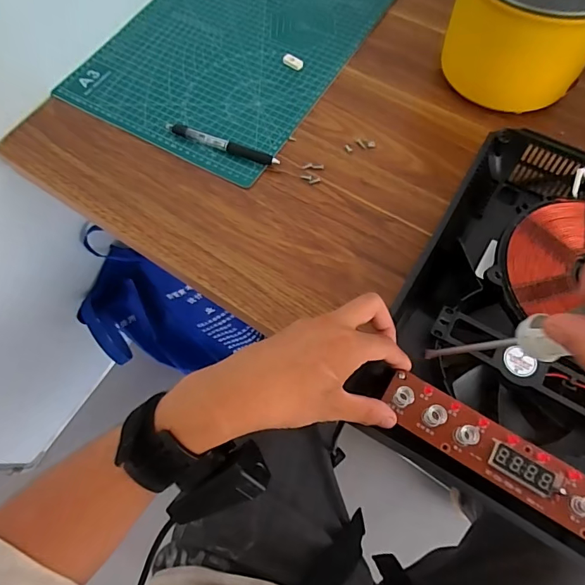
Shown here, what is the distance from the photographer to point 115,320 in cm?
90.7

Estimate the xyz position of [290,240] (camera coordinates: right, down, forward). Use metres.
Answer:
(-0.002, -0.054, 0.437)

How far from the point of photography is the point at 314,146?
0.489 metres

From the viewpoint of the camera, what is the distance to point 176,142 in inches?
19.44

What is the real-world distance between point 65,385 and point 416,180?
1.200 meters

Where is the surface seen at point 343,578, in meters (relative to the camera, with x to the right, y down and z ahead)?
(0.054, 0.304, 0.452)

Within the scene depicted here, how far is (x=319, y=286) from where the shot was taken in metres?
0.416

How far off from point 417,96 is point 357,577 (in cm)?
56.9

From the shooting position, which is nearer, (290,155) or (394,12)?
(290,155)

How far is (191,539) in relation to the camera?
473 mm

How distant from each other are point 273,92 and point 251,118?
49 millimetres

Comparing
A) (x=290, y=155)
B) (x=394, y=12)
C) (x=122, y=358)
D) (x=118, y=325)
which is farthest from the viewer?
(x=118, y=325)

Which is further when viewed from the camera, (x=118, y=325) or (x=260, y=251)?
(x=118, y=325)

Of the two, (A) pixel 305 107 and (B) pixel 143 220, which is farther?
(A) pixel 305 107

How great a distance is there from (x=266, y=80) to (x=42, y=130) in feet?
0.915

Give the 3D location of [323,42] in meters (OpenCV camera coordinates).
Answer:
(0.042, -0.334, 0.566)

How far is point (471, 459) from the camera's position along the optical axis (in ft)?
0.991

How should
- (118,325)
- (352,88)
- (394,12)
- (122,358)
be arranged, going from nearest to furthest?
(352,88) → (394,12) → (122,358) → (118,325)

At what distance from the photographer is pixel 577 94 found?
1.722 feet

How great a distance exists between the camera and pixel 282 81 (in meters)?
0.534

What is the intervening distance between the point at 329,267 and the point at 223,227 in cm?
12.0

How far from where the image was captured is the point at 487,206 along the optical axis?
0.439 m

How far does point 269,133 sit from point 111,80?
22.6cm
